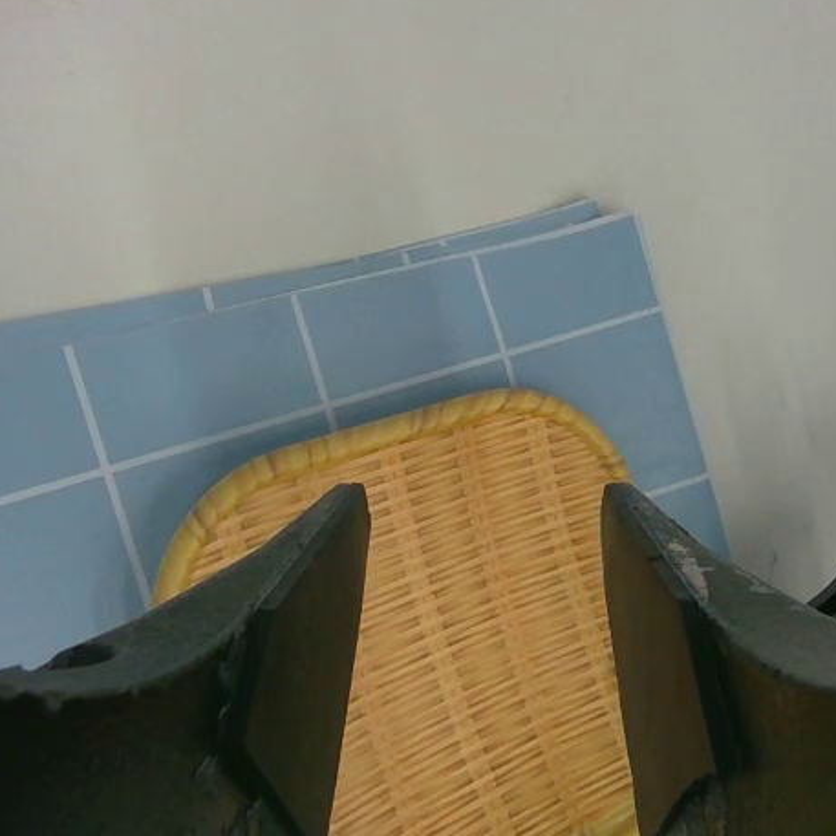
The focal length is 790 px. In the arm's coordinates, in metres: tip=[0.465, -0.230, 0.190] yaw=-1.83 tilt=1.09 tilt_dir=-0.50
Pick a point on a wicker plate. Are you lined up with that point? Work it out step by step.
Wicker plate: at (483, 743)
Where the gripper would land if lowered straight down: (302, 514)
Offset right in the picture ≈ 0.073 m
Offset up in the picture ≈ -0.092 m
Picture right, in the arm's axes = (cos(yaw), sin(yaw)) = (cos(-1.83), sin(-1.83)) = (-0.256, -0.967)
Picture up, in the arm's axes = (-sin(yaw), cos(yaw)) = (0.967, -0.256)
Move = offset right × picture right + offset up × picture up = 0.073 × (-0.256, -0.967) + (-0.092) × (0.967, -0.256) = (-0.108, -0.047) m
New position = tip + move = (0.465, -0.230) + (-0.108, -0.047) = (0.357, -0.277) m
Length of the move = √((-0.108)² + (-0.047)²) = 0.118 m
Lined up (within 0.02 m)? 0.118 ≥ 0.02, so no
